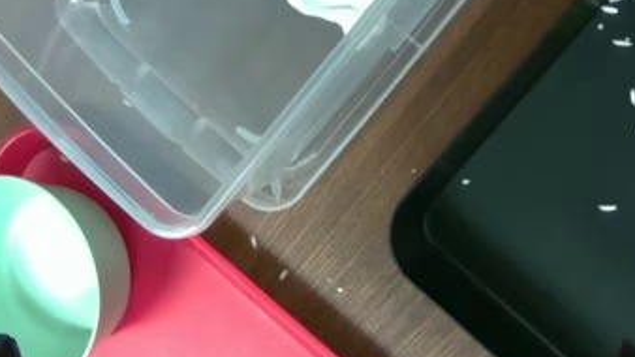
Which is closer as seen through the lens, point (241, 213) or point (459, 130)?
point (459, 130)

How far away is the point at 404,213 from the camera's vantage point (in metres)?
0.297

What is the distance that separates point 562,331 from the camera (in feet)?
0.940

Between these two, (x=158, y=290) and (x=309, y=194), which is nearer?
(x=309, y=194)

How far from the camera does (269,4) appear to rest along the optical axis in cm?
31.0

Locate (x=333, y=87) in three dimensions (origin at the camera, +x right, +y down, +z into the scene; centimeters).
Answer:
(0.6, -3.2, 21.5)

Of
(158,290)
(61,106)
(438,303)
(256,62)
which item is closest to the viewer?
(61,106)

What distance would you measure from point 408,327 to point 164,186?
0.142 metres

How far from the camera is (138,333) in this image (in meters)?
0.359

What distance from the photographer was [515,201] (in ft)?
0.937

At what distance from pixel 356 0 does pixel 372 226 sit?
4.38 inches

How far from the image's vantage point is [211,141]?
32.7 cm

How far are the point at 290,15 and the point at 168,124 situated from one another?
89mm

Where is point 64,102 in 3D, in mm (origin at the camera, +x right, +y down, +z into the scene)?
(-106, -32, 255)

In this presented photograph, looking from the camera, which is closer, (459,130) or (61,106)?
(61,106)

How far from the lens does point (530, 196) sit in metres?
0.283

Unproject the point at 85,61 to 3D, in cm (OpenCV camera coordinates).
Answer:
(-12.9, -6.5, 33.4)

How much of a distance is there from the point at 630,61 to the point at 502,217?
89 millimetres

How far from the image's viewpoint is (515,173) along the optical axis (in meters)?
0.284

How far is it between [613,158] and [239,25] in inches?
7.57

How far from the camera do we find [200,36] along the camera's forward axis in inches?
12.77

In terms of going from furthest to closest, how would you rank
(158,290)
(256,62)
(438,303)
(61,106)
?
(158,290) > (256,62) > (438,303) > (61,106)

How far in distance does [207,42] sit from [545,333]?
22.3 centimetres
